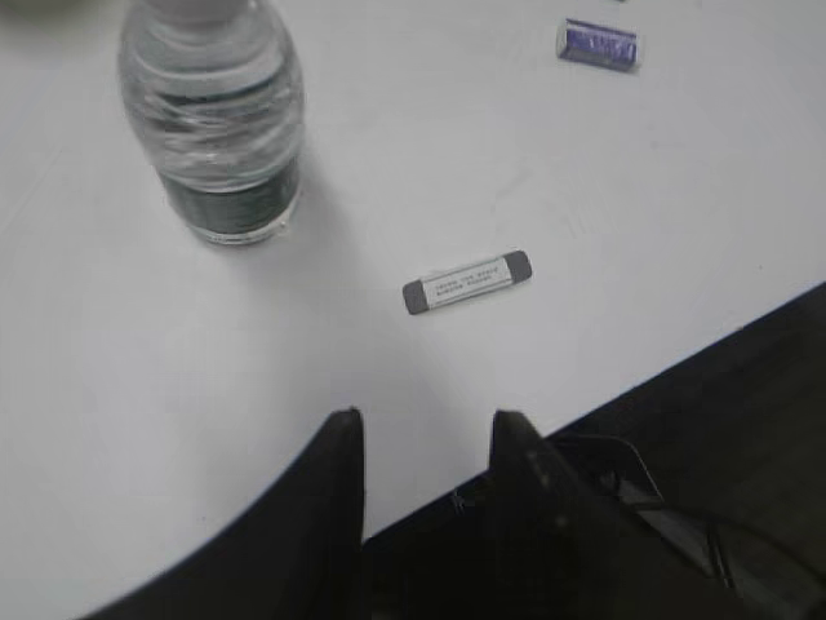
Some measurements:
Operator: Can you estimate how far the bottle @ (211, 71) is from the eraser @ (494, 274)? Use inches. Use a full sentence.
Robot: The eraser @ (494, 274) and the bottle @ (211, 71) are 7.2 in apart.
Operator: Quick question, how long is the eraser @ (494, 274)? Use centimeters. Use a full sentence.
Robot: The overall length of the eraser @ (494, 274) works out to 6.6 cm.
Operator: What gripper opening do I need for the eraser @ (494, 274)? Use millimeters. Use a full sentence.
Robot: The width of the eraser @ (494, 274) is 16 mm.
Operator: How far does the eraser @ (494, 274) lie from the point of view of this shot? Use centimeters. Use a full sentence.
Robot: The z-distance from the camera to the eraser @ (494, 274) is 32.1 cm.
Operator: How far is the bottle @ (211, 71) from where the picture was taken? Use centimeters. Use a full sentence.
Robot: Relative to the camera, the bottle @ (211, 71) sits at a depth of 17.7 cm.
